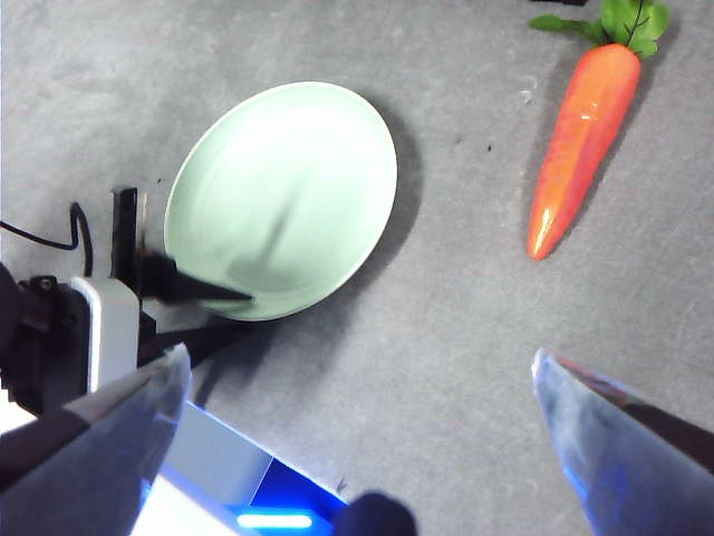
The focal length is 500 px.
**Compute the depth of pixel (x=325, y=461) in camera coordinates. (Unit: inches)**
roughly 12.8in

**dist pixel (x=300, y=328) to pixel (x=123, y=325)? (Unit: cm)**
roughly 13.1cm

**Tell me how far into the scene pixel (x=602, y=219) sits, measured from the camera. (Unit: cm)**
roughly 31.3cm

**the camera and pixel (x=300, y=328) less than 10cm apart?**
nope

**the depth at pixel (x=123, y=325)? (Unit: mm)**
roughly 261mm

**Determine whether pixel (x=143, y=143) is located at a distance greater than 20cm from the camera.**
yep

